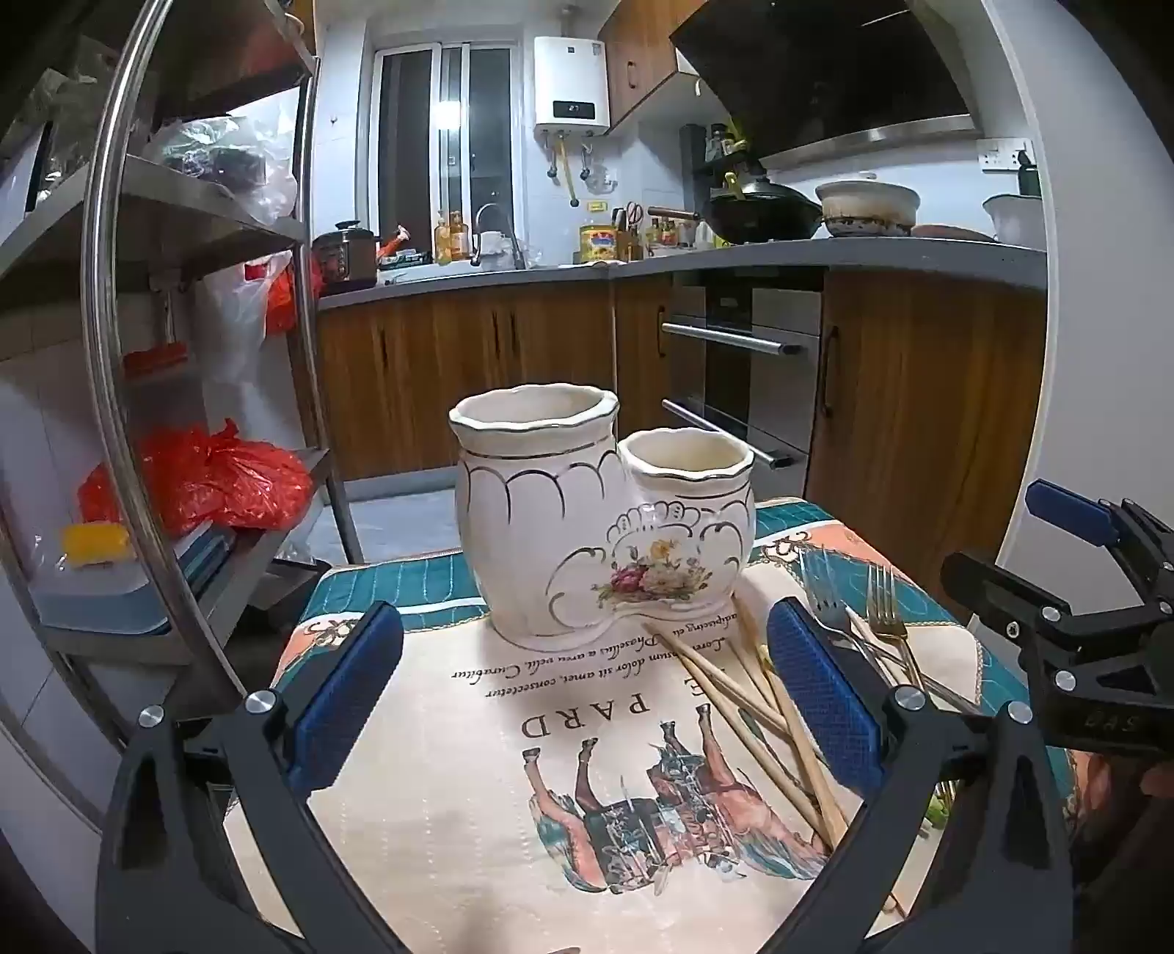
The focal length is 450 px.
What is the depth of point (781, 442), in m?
0.796
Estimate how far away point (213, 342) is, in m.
0.688
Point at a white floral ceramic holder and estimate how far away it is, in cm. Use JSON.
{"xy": [580, 531], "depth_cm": 20.6}
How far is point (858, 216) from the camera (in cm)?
66.4
